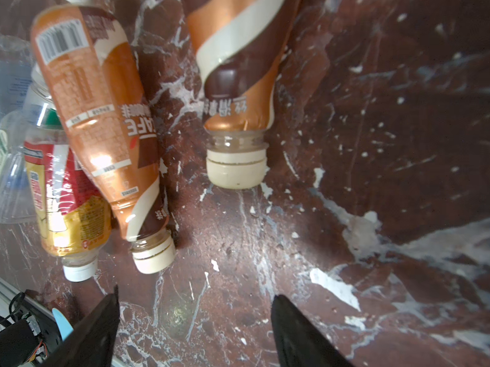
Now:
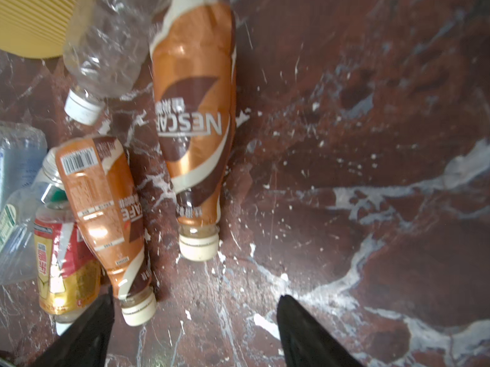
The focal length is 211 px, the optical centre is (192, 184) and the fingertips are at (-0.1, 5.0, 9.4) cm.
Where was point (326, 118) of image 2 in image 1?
out of view
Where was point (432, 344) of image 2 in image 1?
out of view
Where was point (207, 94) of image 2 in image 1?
out of view
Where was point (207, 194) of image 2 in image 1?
[257, 72]
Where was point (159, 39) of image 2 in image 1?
out of view
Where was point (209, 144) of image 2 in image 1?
out of view
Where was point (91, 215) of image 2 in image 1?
[84, 124]
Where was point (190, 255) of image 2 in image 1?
[224, 180]
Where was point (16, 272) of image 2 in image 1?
[21, 210]
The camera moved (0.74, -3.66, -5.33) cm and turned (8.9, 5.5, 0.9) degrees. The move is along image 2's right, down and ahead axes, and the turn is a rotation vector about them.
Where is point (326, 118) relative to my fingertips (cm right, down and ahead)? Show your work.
Match in image 1: out of view, so can't triangulate
Estimated depth ≈ 14.4 cm
Right of the camera ≈ 9.2 cm
Down from the camera ≈ -4.2 cm
Offset = (right, down, depth) - fingertips = (9.2, -4.2, 14.4) - (-0.1, 5.0, 9.4) = (9.3, -9.2, 5.0) cm
Between the fingers? no
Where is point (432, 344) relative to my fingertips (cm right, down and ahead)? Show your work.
Match in image 1: out of view, so can't triangulate
Estimated depth ≈ 12.5 cm
Right of the camera ≈ 14.3 cm
Down from the camera ≈ 8.9 cm
Offset = (right, down, depth) - fingertips = (14.3, 8.9, 12.5) - (-0.1, 5.0, 9.4) = (14.4, 3.9, 3.1) cm
Between the fingers? no
